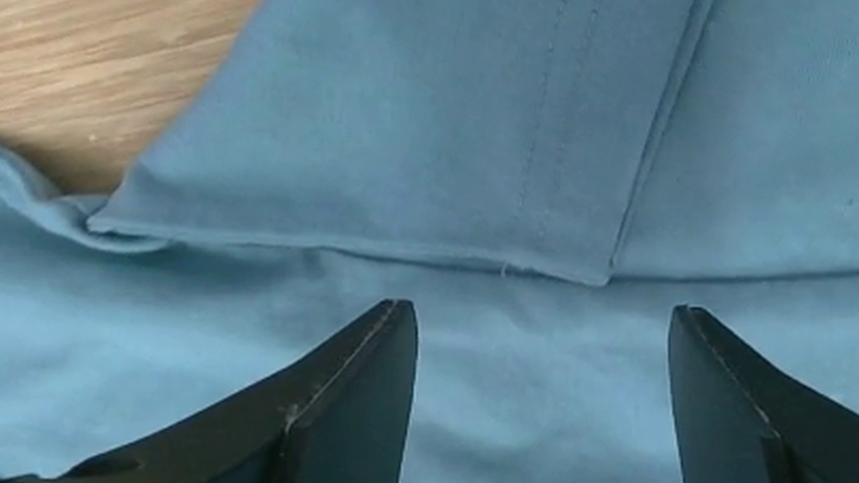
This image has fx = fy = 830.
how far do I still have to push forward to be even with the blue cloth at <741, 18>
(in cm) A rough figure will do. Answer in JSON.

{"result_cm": 5}

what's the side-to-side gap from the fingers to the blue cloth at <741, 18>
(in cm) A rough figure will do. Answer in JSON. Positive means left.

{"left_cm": -4}

